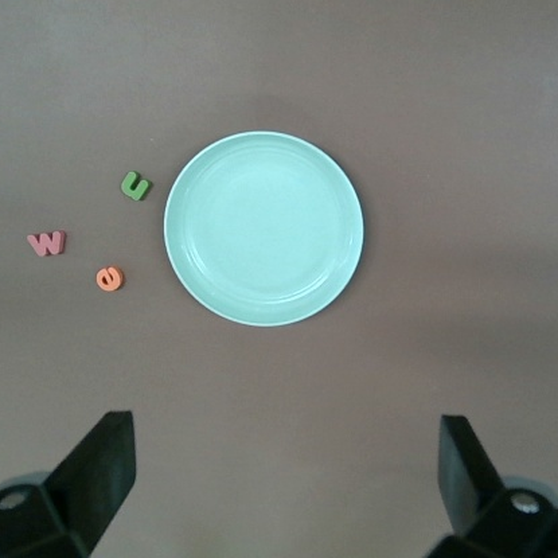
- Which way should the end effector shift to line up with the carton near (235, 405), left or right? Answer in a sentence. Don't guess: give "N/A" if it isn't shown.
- N/A
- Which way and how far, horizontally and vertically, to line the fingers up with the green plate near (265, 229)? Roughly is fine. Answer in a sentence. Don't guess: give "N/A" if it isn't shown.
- Shift 48 mm to the left and 24 mm up.
